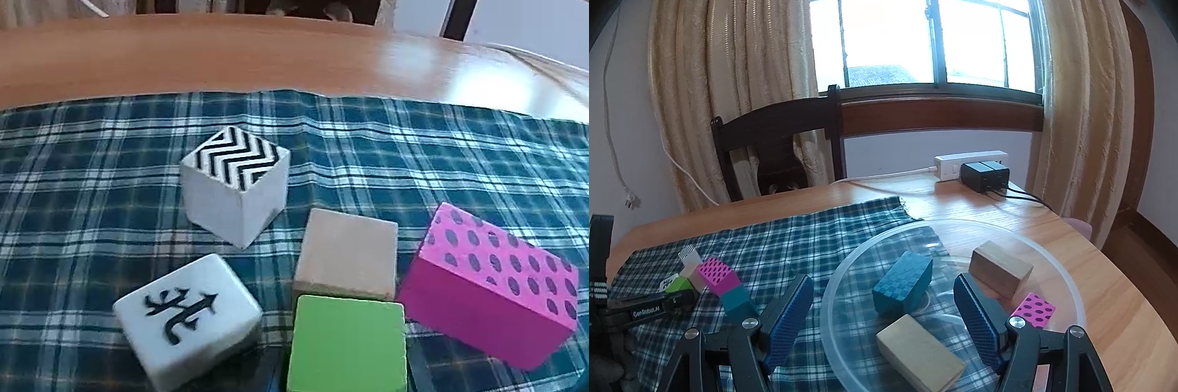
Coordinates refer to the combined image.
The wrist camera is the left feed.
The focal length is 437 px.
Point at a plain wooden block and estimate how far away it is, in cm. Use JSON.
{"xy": [347, 262], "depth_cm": 13.2}
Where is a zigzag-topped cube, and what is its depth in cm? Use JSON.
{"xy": [235, 180], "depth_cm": 14.6}
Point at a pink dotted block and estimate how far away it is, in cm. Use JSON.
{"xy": [490, 294], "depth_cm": 13.2}
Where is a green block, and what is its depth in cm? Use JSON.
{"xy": [345, 361], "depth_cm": 10.6}
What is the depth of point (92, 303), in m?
0.136
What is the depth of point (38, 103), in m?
0.209
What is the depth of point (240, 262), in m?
0.160
